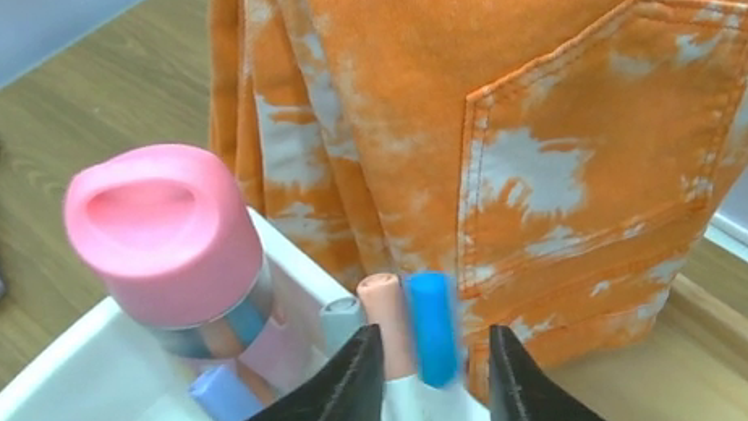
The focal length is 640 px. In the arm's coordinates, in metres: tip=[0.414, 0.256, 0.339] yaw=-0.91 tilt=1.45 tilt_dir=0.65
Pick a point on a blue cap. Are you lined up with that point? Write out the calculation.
Blue cap: at (447, 358)
Spot straight below the gripper: (434, 348)
Offset right in the image ~ 0.003 m
Offset up in the image ~ -0.001 m
Image right, in the arm's axes = (cos(yaw), sin(yaw)) = (cos(-0.91), sin(-0.91)) = (0.614, -0.790)
Image up, in the arm's axes = (-sin(yaw), cos(yaw)) = (0.790, 0.614)
Move = offset right * image right + offset up * image up = 0.003 * (0.614, -0.790) + (-0.001) * (0.790, 0.614) = (0.001, -0.003) m
Target = tip + move = (0.414, 0.256) + (0.001, -0.003) = (0.415, 0.253) m
Distance to move = sqrt(0.001**2 + (-0.003)**2) = 0.003 m
Lined up (within 0.02 m)? 0.003 < 0.02, so yes
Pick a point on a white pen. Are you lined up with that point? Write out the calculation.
White pen: at (444, 399)
Spot straight below the gripper: (434, 348)
Offset right in the image ~ 0.002 m
Offset up in the image ~ -0.008 m
Image right, in the arm's axes = (cos(yaw), sin(yaw)) = (cos(-0.91), sin(-0.91)) = (0.614, -0.790)
Image up, in the arm's axes = (-sin(yaw), cos(yaw)) = (0.790, 0.614)
Move = offset right * image right + offset up * image up = 0.002 * (0.614, -0.790) + (-0.008) * (0.790, 0.614) = (-0.005, -0.006) m
Target = tip + move = (0.414, 0.256) + (-0.005, -0.006) = (0.409, 0.250) m
Distance to move = sqrt((-0.005)**2 + (-0.006)**2) = 0.008 m
Lined up (within 0.02 m)? 0.008 < 0.02, so yes
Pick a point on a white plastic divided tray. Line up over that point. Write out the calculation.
White plastic divided tray: at (102, 379)
Spot straight below the gripper: (434, 348)
Offset right in the image ~ -0.122 m
Offset up in the image ~ 0.026 m (measured parallel to the ground, though from here the point appears below the landing spot)
Image right, in the arm's axes = (cos(yaw), sin(yaw)) = (cos(-0.91), sin(-0.91)) = (0.614, -0.790)
Image up, in the arm's axes = (-sin(yaw), cos(yaw)) = (0.790, 0.614)
Move = offset right * image right + offset up * image up = -0.122 * (0.614, -0.790) + 0.026 * (0.790, 0.614) = (-0.054, 0.112) m
Target = tip + move = (0.414, 0.256) + (-0.054, 0.112) = (0.360, 0.368) m
Distance to move = sqrt((-0.054)**2 + 0.112**2) = 0.124 m
Lined up before the move (within 0.02 m)? 0.124 >= 0.02, so no
